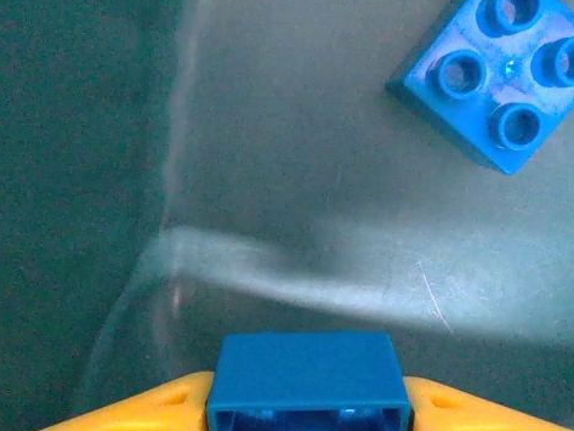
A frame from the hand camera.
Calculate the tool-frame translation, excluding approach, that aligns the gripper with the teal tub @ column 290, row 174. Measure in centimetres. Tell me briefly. Move the gripper 0.5 centimetres left and 3.1 centimetres up.
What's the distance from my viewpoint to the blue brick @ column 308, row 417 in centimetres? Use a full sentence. The blue brick @ column 308, row 417 appears at a camera distance of 8.2 centimetres.
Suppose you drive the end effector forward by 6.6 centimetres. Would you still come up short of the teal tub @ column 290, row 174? No.
